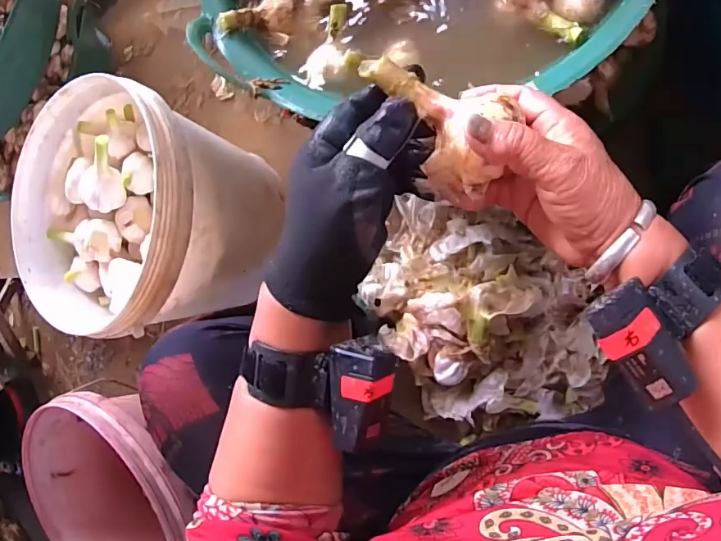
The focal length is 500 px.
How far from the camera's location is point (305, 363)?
30.1 cm

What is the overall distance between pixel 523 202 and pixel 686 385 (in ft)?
0.514

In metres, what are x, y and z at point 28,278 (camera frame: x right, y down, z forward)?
(-0.466, 0.037, 0.590)

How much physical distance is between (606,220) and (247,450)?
25.0 centimetres

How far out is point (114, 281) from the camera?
57.9cm

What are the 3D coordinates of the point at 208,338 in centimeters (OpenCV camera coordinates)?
(-13.4, 6.3, 42.6)

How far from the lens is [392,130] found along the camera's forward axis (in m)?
0.272

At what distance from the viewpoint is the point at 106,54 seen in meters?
0.995

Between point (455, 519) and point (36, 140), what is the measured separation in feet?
2.210

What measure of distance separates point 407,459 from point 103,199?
45.3 centimetres

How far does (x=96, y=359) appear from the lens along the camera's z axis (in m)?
1.031

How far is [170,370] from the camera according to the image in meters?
0.385

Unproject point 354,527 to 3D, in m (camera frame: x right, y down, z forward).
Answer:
(-0.015, 0.206, 0.367)

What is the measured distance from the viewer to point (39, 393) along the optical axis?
1.119 m

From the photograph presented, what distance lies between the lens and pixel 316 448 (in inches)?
12.25

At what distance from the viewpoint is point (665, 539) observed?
0.179 meters
